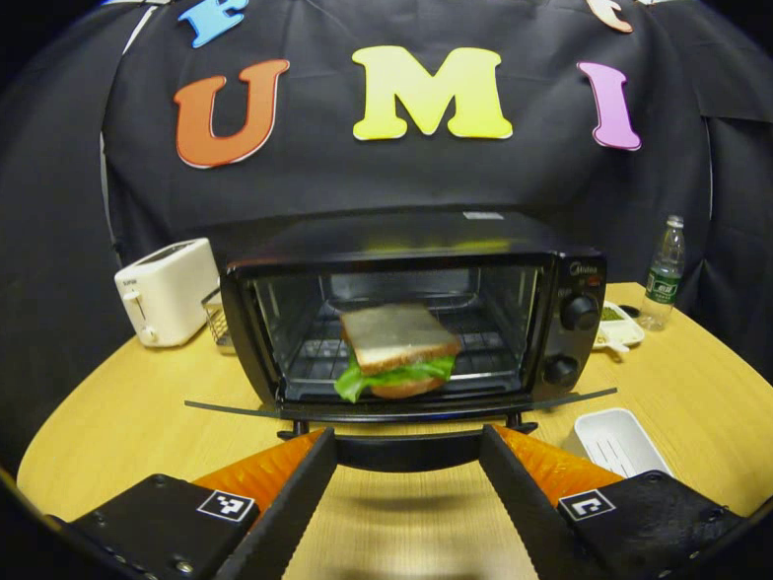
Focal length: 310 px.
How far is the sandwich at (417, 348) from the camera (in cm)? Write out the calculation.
True size ≈ 10.0 cm
Edge pixels: (349, 355), (460, 345)
Apparent size = √((460 - 349)² + (355 - 345)²) = 111 px
Depth = focal length · true size / apparent size = 310 · 10.0 / 111 = 27.9 cm
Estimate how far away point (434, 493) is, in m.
0.218
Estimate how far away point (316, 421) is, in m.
0.282
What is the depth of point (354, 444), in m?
0.141
